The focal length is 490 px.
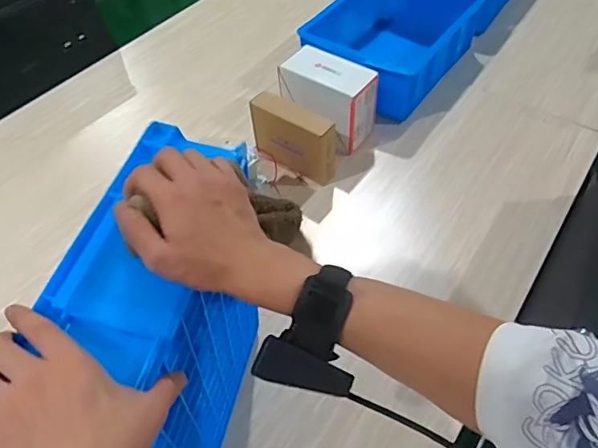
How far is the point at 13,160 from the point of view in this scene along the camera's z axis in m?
0.991

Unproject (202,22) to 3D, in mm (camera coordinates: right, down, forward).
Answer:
(-262, -552, 1318)

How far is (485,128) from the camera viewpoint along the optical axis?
3.537 feet

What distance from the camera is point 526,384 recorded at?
0.298 m

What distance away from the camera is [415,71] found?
1.024m

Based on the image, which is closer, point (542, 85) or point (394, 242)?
point (394, 242)

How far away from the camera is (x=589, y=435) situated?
0.284 m

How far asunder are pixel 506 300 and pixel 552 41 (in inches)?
29.93

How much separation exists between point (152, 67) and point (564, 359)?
47.94 inches

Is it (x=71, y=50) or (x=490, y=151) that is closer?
(x=490, y=151)

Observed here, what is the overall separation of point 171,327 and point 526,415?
0.845ft

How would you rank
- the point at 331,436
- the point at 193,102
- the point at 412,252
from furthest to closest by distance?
1. the point at 193,102
2. the point at 412,252
3. the point at 331,436

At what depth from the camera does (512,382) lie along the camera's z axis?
0.302 meters

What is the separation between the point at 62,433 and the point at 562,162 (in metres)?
1.002

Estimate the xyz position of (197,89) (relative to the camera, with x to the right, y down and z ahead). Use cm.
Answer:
(-25.4, -33.6, 121.1)

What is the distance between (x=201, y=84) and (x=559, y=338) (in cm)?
108.8

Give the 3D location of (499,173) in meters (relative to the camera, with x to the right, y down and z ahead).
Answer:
(0.420, -0.107, 1.000)

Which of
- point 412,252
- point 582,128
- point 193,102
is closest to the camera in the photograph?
point 412,252

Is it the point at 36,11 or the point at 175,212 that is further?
the point at 36,11

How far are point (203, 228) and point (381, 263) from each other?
1.968 feet

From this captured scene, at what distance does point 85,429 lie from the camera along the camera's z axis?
0.291 m

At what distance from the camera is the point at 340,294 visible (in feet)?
1.111

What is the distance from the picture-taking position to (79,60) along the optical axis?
1.311 m
